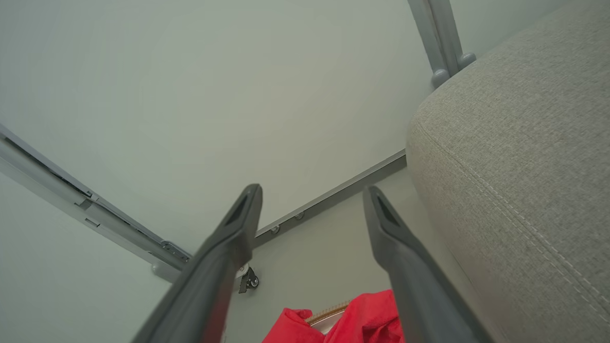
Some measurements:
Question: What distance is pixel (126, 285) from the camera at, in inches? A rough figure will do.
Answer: 25 inches.

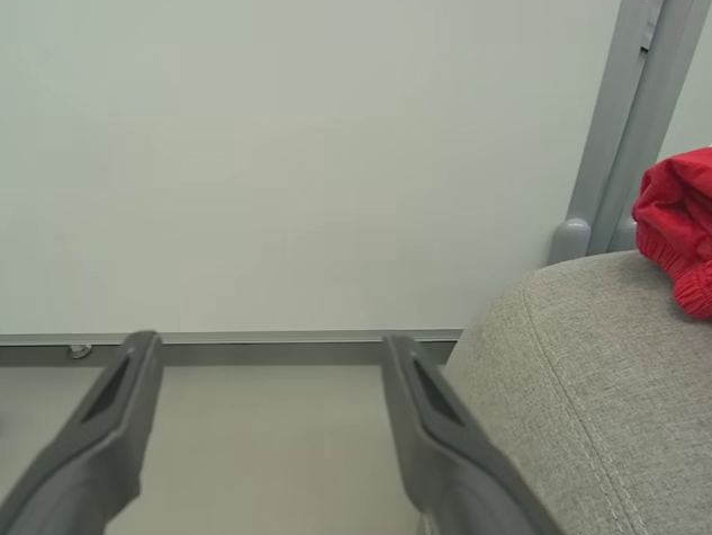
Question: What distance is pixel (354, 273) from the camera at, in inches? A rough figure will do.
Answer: 28 inches.

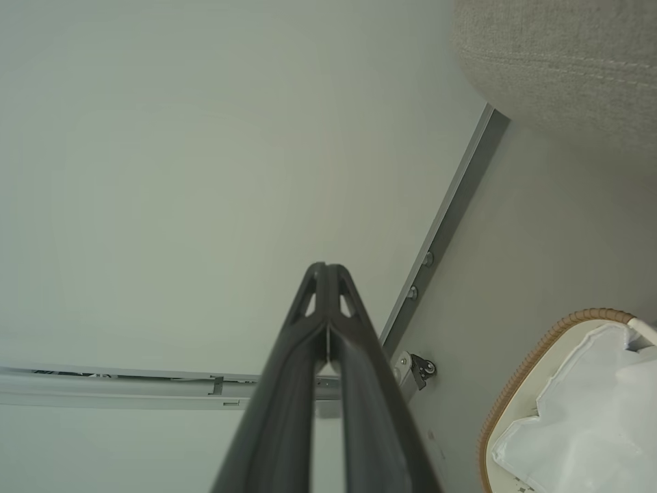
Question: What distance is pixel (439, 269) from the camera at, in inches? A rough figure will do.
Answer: 32 inches.

